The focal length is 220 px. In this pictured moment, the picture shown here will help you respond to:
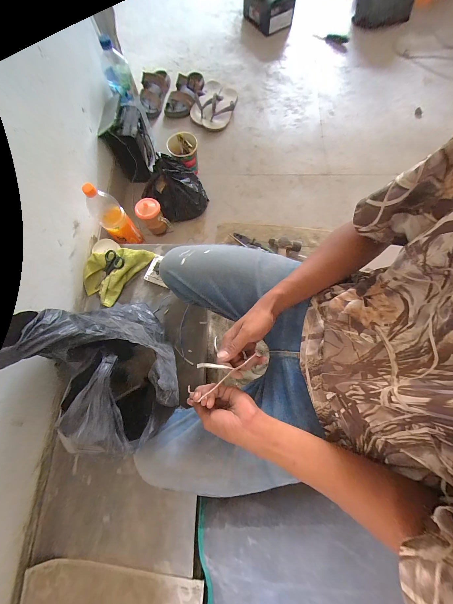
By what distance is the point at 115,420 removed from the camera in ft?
0.96

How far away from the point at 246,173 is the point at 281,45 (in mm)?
910

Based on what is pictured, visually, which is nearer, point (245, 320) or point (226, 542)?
point (245, 320)

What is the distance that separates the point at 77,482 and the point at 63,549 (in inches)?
5.06

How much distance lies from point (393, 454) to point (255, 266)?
371 mm

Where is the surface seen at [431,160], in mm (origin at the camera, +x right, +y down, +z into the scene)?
(217, -150, 236)

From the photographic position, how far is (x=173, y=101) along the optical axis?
91.1cm

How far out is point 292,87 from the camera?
3.222 ft

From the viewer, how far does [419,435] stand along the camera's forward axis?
0.927 feet

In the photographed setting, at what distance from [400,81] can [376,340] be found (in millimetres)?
1264

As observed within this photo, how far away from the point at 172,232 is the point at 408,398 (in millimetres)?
788

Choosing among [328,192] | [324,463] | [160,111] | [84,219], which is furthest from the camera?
[160,111]

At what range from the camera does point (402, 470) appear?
319 millimetres

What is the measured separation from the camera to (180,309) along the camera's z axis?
0.67m

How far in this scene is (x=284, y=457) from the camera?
11.91 inches

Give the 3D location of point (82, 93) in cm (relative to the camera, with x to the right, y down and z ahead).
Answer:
(-39.1, -56.7, 60.4)

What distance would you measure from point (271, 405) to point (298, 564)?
31.9cm

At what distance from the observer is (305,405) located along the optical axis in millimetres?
379

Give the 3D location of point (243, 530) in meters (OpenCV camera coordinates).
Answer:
(0.035, 0.462, 0.448)

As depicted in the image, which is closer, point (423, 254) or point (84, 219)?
point (423, 254)

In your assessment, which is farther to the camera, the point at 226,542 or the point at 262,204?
the point at 262,204

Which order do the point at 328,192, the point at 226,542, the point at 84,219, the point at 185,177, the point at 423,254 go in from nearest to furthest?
the point at 423,254 < the point at 226,542 < the point at 84,219 < the point at 185,177 < the point at 328,192

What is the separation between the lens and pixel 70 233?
59.3 centimetres
